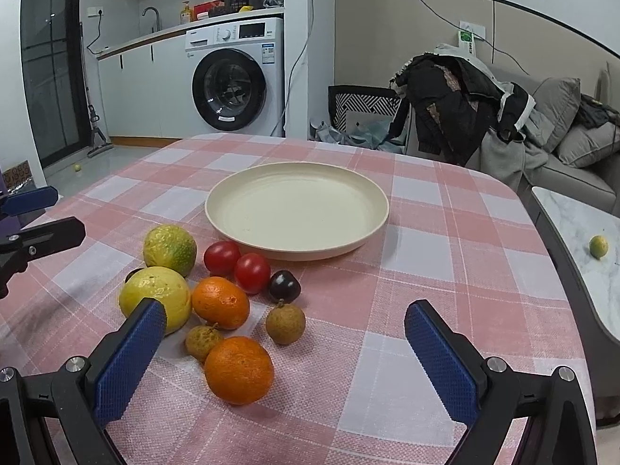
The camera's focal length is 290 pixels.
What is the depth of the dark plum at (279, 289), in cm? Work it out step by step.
Real size ~ 2.2 cm
Edges: (271, 296), (295, 278)
Apparent size = sqrt((295 - 271)**2 + (296 - 278)**2) = 30 px
Depth = focal length * real size / apparent size = 290 * 2.2 / 30 = 21.3 cm
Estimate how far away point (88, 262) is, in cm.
25.1
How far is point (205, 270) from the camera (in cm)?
24.5
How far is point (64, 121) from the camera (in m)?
1.735
